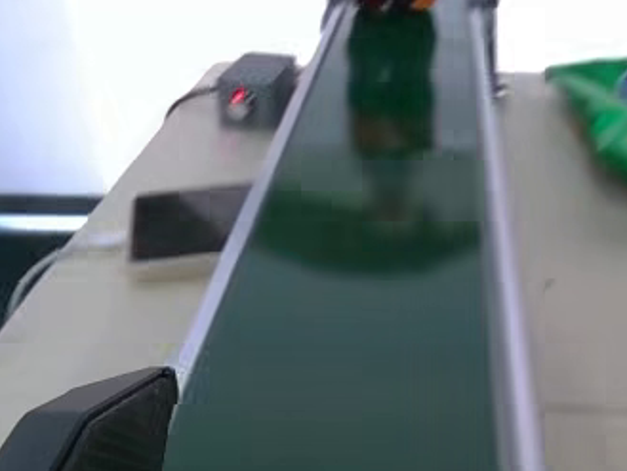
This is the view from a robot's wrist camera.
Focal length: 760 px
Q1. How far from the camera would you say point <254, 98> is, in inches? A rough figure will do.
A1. Around 21 in.

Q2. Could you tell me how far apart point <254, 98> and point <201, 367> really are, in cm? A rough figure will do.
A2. Around 35 cm.

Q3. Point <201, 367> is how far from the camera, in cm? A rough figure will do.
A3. Around 20 cm.

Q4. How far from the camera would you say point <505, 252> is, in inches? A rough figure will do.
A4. Around 10 in.

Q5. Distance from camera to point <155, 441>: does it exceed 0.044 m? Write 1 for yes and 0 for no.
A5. 1

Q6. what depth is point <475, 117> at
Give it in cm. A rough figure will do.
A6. Around 36 cm.

